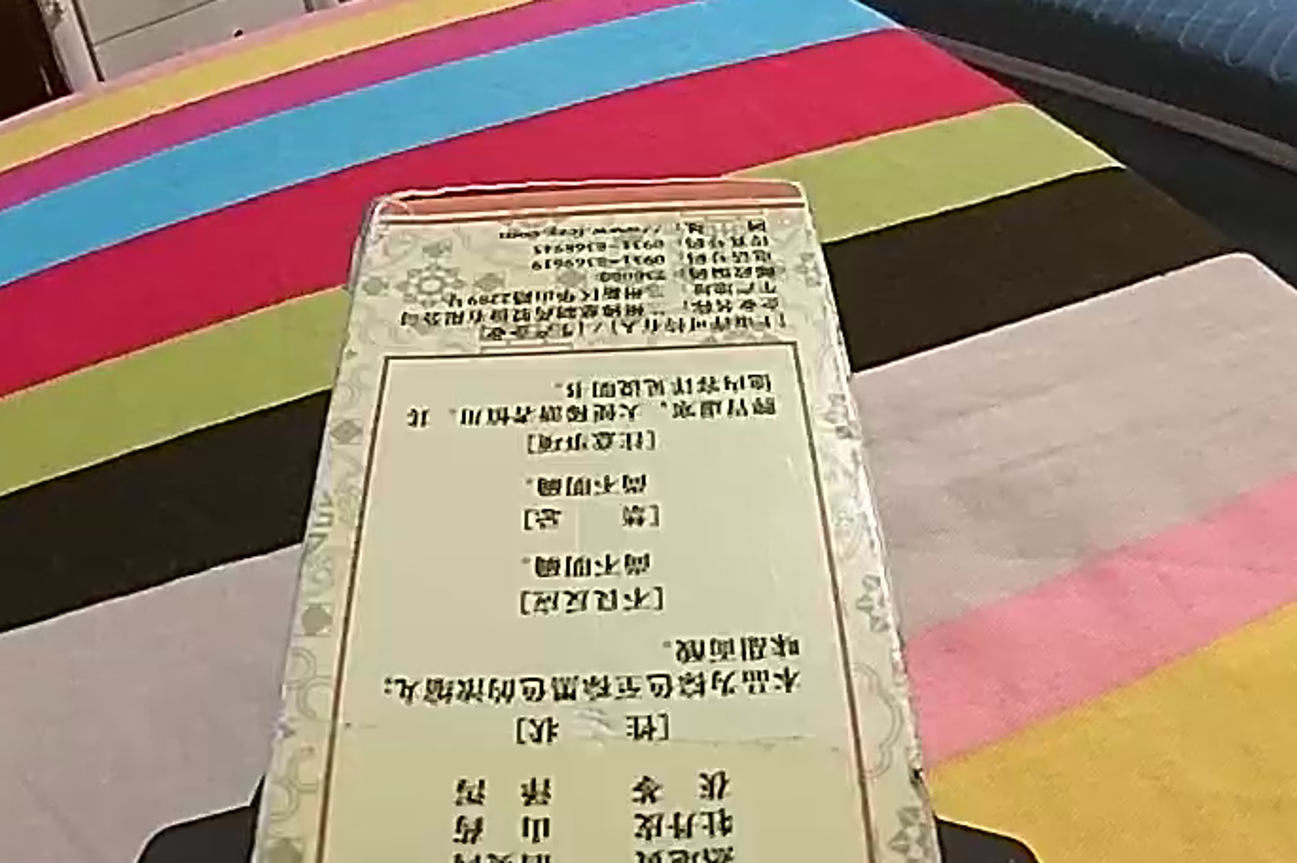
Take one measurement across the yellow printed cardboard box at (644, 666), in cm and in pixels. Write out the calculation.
Physical span ~ 5.0 cm
Endpoints: (287, 652), (908, 678)
Apparent span = sqrt((908 - 287)**2 + (678 - 652)**2) = 622 px
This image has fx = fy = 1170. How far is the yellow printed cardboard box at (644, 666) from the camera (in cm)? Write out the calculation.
Distance from the camera = focal length * physical span / apparent span = 1170 * 5.0 / 622 = 9.4 cm
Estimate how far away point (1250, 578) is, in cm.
16.0
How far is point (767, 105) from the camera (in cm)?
31.1
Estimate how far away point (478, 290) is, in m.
0.122
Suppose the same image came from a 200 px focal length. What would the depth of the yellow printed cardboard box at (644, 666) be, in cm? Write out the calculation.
Distance from the camera = focal length * physical span / apparent span = 200 * 5.0 / 622 = 1.6 cm
